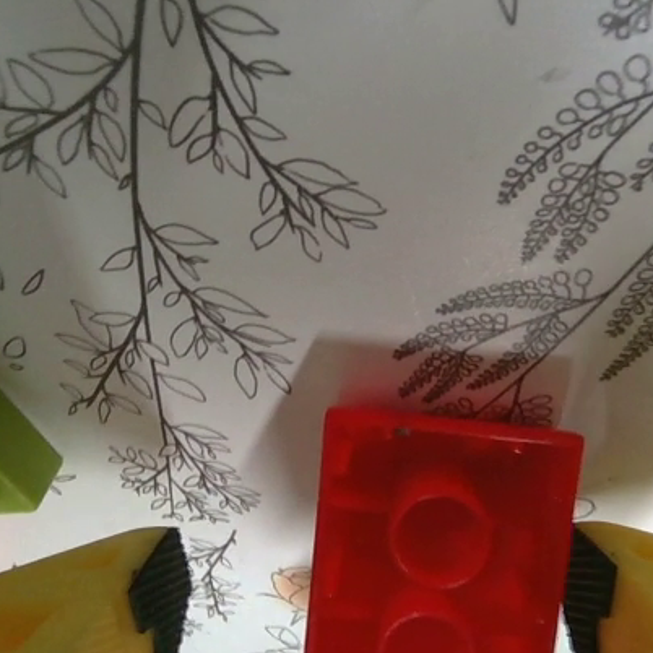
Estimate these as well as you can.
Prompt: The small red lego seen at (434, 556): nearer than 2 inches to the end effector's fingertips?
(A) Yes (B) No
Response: (A)

